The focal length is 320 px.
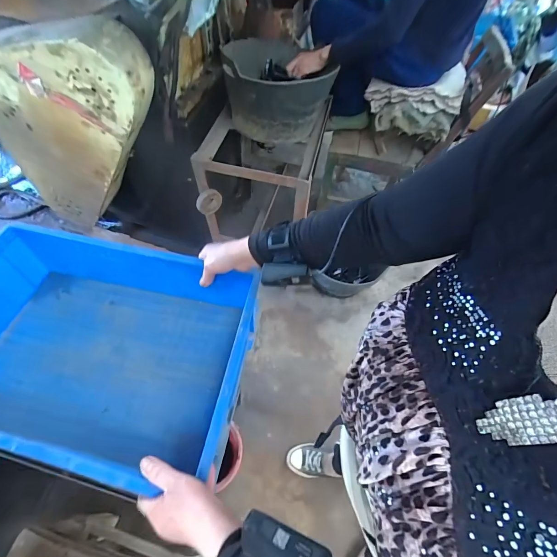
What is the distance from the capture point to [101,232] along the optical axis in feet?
4.91

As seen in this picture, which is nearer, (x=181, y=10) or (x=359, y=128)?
(x=181, y=10)

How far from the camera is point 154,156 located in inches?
46.60

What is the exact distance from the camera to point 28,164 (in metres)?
1.13

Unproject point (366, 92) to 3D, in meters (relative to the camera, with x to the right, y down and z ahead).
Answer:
(0.349, -0.736, 1.247)

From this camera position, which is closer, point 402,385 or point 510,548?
point 510,548

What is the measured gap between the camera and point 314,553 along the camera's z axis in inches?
10.04

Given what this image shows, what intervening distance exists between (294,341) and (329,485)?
52.2 centimetres

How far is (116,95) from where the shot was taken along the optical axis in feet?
2.65

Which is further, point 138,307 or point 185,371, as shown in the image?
point 138,307

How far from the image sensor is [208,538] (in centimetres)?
31.2

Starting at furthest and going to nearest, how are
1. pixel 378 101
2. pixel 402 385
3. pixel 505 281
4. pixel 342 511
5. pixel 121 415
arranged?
pixel 378 101
pixel 342 511
pixel 121 415
pixel 402 385
pixel 505 281

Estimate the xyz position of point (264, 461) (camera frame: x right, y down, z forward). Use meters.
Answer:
(-0.049, 0.619, 1.089)

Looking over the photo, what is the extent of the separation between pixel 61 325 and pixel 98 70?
0.61 meters

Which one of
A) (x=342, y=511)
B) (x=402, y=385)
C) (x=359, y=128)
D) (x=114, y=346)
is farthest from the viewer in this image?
(x=359, y=128)

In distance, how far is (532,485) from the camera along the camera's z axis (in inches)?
6.03

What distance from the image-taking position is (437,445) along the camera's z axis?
19.5 cm

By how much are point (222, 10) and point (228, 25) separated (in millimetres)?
121

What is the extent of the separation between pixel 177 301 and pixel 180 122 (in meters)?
0.67

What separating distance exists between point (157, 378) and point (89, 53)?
0.76m

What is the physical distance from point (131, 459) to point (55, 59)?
916mm

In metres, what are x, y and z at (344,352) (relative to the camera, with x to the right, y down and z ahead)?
(0.273, 0.309, 1.339)

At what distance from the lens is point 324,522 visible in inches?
40.07
